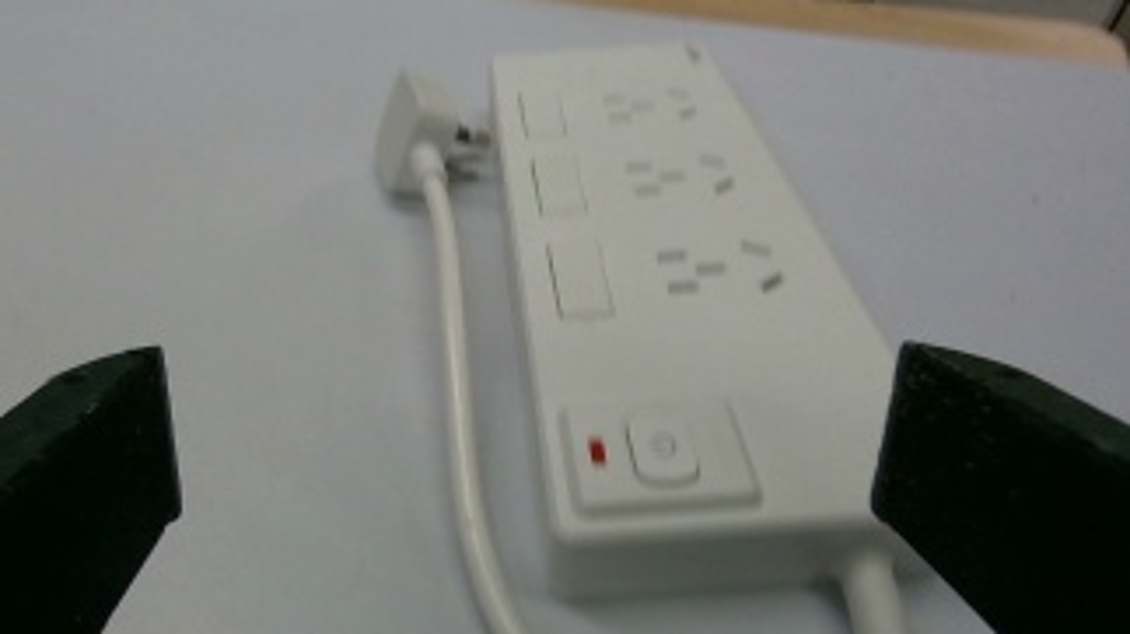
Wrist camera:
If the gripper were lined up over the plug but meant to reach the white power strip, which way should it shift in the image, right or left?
Right.

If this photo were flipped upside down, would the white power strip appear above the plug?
Yes.

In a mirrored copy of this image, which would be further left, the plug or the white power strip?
The white power strip.

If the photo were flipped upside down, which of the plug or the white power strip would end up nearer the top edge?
The white power strip.

